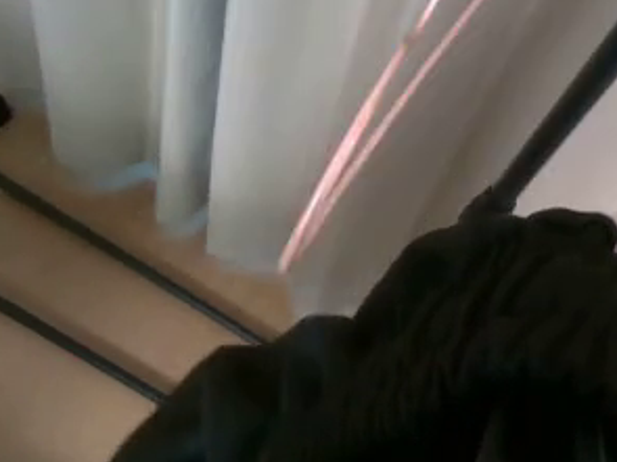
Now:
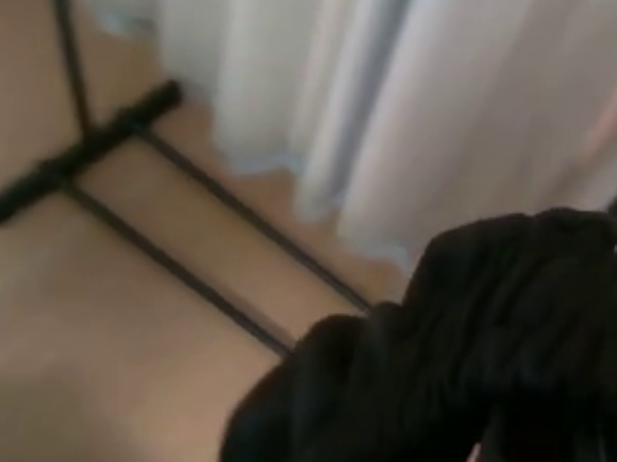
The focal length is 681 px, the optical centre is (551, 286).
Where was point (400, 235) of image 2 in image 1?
[279, 250]
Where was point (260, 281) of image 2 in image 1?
[120, 314]
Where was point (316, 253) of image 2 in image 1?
[185, 277]
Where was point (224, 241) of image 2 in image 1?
[75, 273]
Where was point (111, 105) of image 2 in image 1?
out of view
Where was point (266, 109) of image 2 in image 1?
[106, 123]
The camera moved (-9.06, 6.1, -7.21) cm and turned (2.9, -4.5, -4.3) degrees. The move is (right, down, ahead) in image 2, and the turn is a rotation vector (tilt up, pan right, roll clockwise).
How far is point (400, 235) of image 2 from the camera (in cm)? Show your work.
In image 1: (279, 250)
Lens distortion: small
With the camera's turn undone = (279, 250) rotated by (-2.9, 4.5, 4.3) degrees = (342, 267)
Parallax in x = 342 - 400 = -58 px
Pixels from centre = 342 - 551 = -209 px
Depth = (focal length * move right - pixels from centre * move ahead) / parallax = (681 * (-9.06) - (-209) * (-7.21)) / (-58) = (-6169.86 - 1506.89) / (-58) = -7676.75 / (-58) = 132.4 cm
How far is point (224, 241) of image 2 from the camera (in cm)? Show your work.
In image 1: (75, 273)
Lens distortion: too large to triangulate
Depth ~ 120.1 cm
